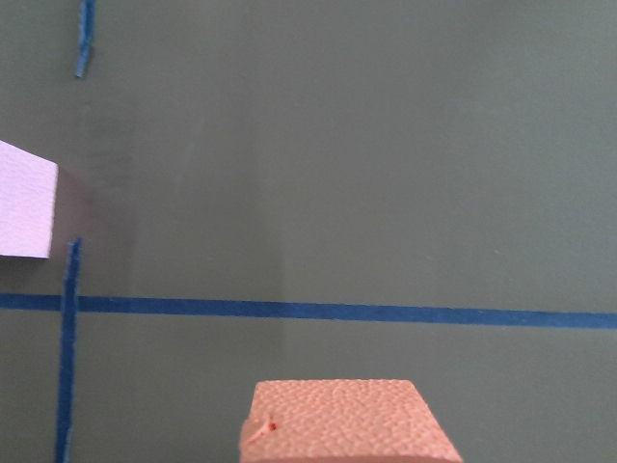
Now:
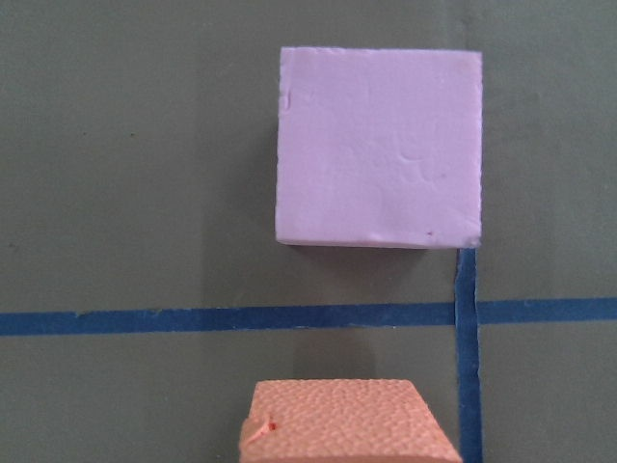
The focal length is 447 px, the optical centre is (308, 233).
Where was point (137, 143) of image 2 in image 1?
out of view
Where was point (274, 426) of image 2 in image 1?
moved
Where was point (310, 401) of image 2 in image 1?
moved
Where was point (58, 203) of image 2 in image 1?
out of view
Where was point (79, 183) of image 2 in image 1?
out of view
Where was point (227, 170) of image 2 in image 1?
out of view
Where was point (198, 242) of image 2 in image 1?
out of view
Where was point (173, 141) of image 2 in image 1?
out of view
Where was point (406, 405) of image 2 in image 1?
moved
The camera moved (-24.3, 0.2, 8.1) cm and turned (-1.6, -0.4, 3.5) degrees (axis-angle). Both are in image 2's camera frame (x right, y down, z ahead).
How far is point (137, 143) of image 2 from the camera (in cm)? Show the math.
Match in image 1: out of view, so can't triangulate
Depth by eye: about 19.4 cm
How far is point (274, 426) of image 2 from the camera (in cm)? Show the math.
Match in image 1: it moved, so can't triangulate
Depth by eye: about 12.5 cm
